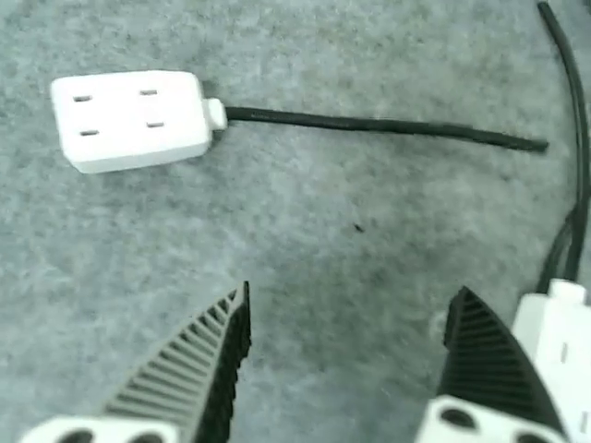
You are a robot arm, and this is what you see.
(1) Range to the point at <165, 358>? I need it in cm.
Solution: 9.3 cm
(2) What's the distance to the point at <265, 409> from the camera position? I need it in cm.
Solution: 15.5 cm
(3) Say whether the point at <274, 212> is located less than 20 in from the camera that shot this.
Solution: Yes
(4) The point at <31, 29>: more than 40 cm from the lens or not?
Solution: No
